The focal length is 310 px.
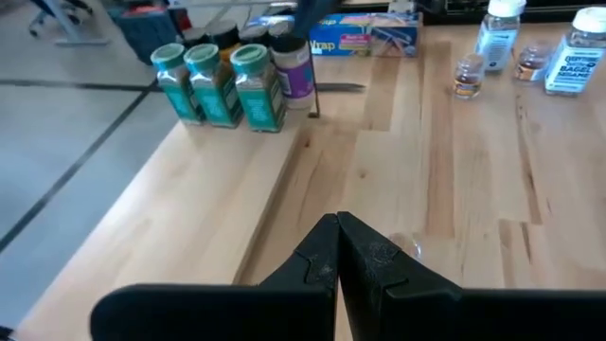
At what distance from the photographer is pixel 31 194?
170.7 centimetres

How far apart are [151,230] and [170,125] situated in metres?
1.734

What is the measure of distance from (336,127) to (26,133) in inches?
102.97

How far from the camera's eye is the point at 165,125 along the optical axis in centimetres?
191.9

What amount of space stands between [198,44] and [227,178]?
188mm

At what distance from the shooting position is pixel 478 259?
311mm

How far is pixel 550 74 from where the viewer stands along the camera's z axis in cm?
43.0

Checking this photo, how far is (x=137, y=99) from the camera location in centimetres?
218.2

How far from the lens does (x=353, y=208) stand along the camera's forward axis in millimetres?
373

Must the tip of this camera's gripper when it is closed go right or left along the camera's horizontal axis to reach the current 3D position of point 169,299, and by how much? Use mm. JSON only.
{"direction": "left", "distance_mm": 26}

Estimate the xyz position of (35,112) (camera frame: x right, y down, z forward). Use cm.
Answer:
(-205.2, -46.4, 230.8)

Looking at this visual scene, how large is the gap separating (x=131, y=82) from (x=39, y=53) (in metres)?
1.560

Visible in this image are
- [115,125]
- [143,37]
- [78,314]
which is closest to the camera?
[78,314]

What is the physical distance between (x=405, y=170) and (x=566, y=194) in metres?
0.175

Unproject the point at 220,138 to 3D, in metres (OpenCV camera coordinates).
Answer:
(-0.119, -0.048, 0.428)

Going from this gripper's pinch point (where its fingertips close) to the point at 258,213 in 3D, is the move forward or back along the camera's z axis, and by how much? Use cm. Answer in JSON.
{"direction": "forward", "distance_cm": 22.7}

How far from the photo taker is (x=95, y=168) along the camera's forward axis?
1763 millimetres

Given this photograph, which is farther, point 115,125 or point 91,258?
point 115,125

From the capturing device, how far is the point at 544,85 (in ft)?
1.460

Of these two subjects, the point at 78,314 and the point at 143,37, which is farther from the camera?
the point at 143,37

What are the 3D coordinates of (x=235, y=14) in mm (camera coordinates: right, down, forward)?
(-636, -1443, 2775)

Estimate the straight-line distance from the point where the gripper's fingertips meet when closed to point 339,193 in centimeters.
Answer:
28.3

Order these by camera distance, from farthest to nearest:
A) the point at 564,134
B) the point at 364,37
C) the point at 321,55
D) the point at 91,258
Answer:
the point at 321,55, the point at 364,37, the point at 564,134, the point at 91,258

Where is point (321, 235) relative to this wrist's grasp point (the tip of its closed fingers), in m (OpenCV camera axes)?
(-0.006, -0.002, -0.025)

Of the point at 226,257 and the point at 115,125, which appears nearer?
the point at 226,257

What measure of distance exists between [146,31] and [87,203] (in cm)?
136.4

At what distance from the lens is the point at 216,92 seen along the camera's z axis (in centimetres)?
38.9
